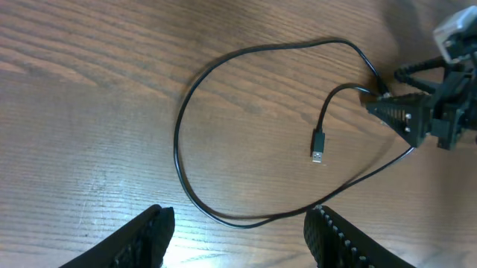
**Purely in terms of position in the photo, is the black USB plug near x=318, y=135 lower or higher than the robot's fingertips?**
higher

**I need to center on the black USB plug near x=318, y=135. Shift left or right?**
right

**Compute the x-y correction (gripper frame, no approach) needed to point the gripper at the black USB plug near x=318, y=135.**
10.5 cm to the right, 7.1 cm down

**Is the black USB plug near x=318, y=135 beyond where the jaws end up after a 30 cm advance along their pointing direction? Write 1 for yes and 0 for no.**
0

